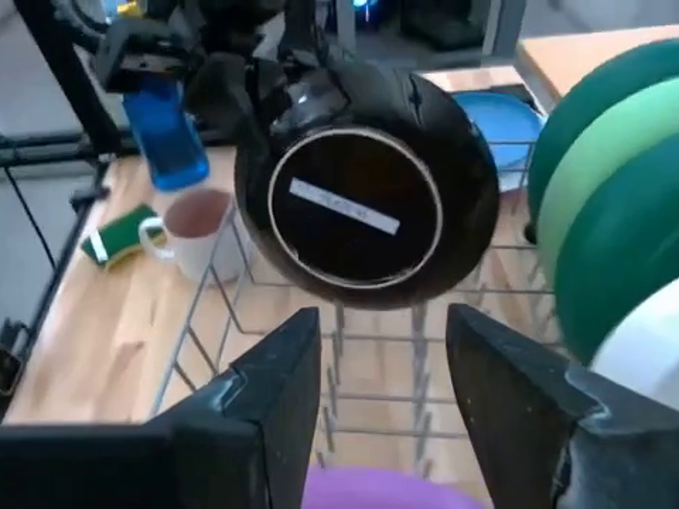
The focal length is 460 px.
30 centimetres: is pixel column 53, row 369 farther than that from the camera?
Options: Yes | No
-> Yes
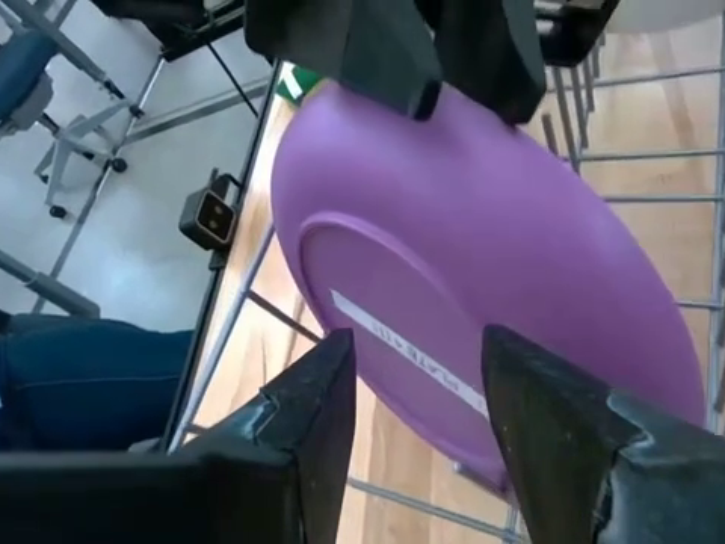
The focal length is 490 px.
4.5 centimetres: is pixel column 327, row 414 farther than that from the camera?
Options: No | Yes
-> Yes
